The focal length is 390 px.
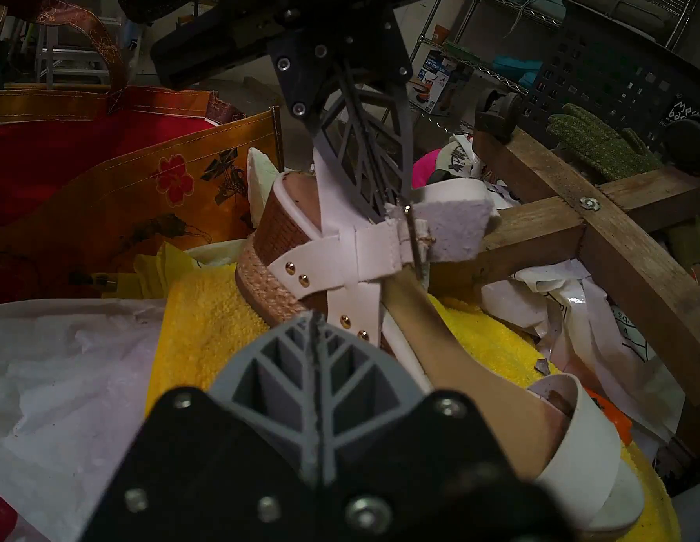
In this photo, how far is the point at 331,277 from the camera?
0.159 m

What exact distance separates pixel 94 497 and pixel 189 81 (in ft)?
0.541

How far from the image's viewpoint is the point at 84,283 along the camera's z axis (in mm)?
201

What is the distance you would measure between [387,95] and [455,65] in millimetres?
2227

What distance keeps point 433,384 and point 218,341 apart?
92mm

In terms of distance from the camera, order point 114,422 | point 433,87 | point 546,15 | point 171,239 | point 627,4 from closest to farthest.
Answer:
point 114,422 → point 171,239 → point 627,4 → point 546,15 → point 433,87

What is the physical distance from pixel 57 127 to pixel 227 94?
2698 millimetres

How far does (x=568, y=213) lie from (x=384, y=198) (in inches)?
8.26

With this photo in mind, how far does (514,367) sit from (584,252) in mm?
119

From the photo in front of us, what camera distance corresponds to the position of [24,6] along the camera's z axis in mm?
286

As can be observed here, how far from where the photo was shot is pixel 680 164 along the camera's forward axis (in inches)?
12.43

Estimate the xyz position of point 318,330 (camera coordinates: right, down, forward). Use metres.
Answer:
(-0.008, 0.016, 0.105)

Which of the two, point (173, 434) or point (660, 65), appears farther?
point (660, 65)

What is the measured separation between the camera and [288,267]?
6.80 inches

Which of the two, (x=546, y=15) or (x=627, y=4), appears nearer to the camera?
(x=627, y=4)

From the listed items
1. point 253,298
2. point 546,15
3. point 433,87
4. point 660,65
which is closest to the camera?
point 253,298

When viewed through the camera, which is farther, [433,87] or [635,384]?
[433,87]

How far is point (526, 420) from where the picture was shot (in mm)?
193

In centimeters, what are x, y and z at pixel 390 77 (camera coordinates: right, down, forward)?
(1.7, -7.5, 14.1)

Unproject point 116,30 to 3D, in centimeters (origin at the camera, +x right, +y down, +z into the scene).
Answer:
(-130.2, -133.1, 175.8)

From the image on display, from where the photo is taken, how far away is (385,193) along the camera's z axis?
158 mm

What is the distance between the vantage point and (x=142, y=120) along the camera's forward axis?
1.294 feet

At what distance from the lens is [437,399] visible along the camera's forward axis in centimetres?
7.9
